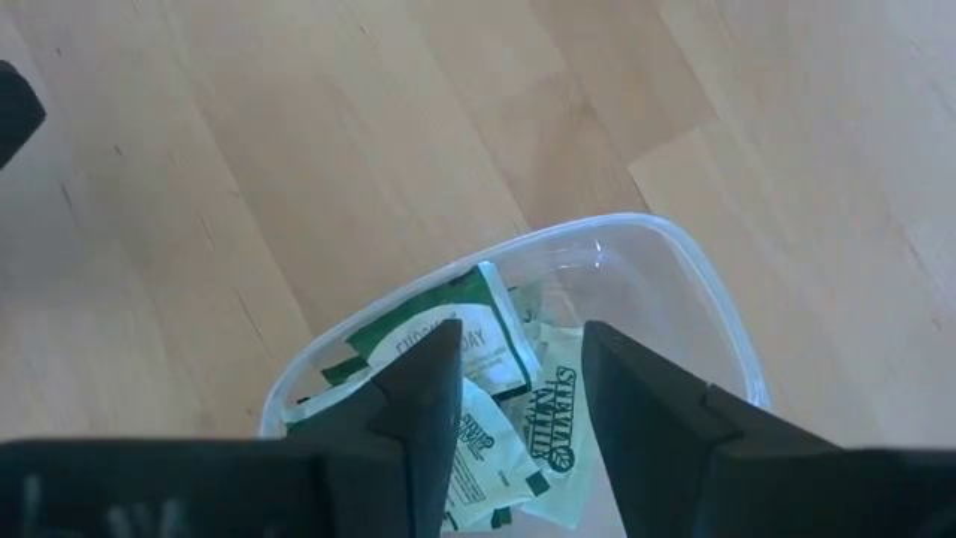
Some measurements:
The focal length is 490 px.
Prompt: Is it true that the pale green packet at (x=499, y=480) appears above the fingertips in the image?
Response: No.

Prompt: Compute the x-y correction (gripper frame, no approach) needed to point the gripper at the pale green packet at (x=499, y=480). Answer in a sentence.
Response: The in-plane displacement from the gripper axis to the pale green packet at (x=499, y=480) amounts to 0.1 in to the left and 2.4 in down.

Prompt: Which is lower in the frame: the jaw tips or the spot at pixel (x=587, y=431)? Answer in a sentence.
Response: The spot at pixel (x=587, y=431) is lower in the frame.

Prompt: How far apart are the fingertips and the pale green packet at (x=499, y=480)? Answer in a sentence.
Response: From the fingertips, the distance to the pale green packet at (x=499, y=480) comes to 2.6 in.

